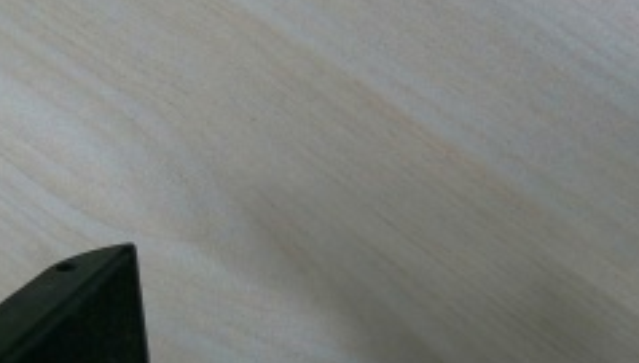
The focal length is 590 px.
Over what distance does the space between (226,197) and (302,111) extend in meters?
0.025

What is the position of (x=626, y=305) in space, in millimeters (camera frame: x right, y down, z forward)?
(64, 26, 115)

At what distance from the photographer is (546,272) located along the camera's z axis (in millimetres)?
118

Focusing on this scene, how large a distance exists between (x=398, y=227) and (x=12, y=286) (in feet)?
0.305

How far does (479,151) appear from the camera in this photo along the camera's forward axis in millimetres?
121

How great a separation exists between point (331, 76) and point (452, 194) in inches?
1.42

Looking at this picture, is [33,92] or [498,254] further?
[33,92]

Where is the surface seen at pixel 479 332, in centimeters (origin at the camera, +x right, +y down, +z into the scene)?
(3.4, 3.2, 12.1)

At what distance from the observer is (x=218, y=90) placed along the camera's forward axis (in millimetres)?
132

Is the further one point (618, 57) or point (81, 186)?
point (81, 186)

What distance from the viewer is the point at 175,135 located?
0.134 metres

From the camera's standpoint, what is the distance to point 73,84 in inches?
5.49

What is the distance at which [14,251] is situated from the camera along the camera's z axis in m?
0.143

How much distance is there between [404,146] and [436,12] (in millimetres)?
28

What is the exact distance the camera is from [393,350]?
4.92 inches

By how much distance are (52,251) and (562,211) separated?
11.6 centimetres

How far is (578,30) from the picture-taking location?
11.7 centimetres

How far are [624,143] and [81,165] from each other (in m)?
0.119

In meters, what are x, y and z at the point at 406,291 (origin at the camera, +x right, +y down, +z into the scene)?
(0.019, 0.024, 0.124)

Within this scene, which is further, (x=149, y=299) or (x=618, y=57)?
(x=149, y=299)

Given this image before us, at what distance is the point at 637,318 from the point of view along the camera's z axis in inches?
4.51
